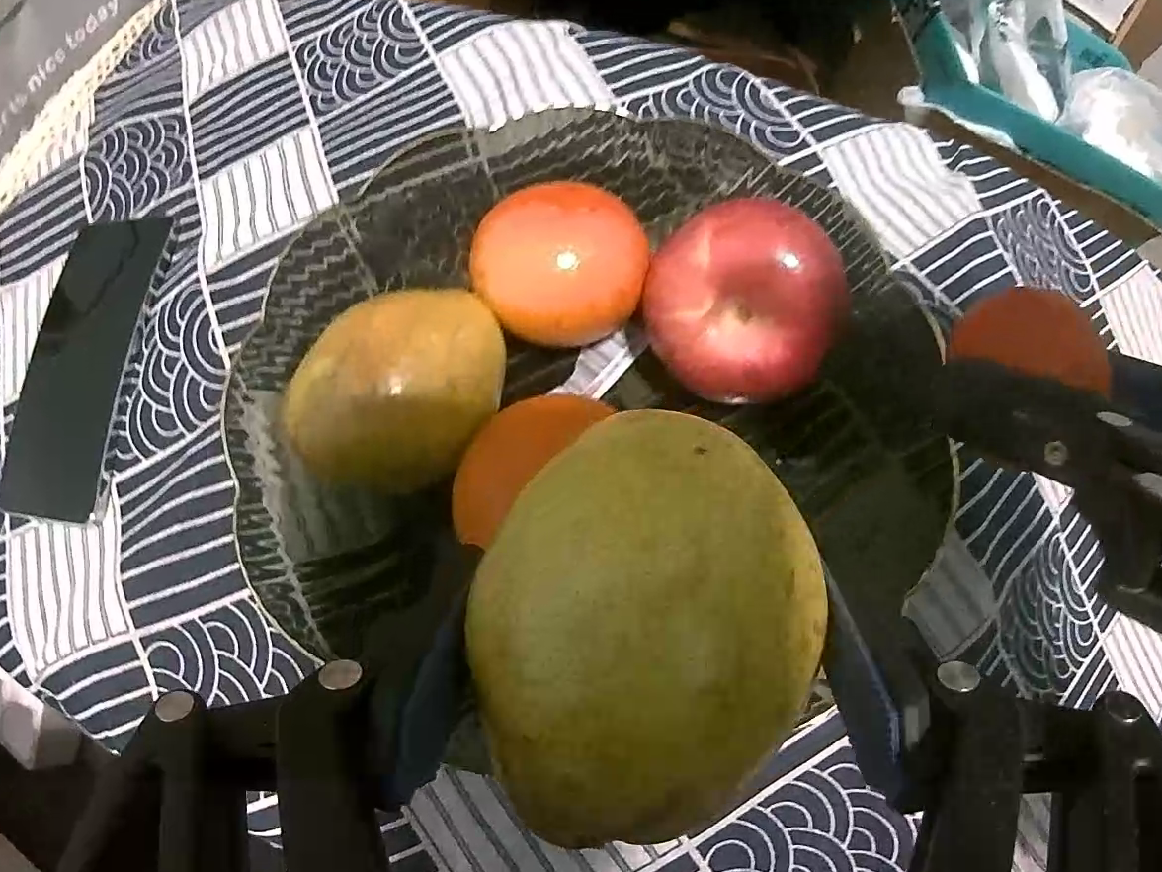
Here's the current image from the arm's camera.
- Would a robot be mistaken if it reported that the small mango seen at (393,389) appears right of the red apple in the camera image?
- yes
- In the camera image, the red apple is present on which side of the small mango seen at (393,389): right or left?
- right
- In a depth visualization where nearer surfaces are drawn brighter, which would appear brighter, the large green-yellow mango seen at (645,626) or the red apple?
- the large green-yellow mango
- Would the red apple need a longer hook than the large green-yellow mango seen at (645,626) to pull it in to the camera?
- yes
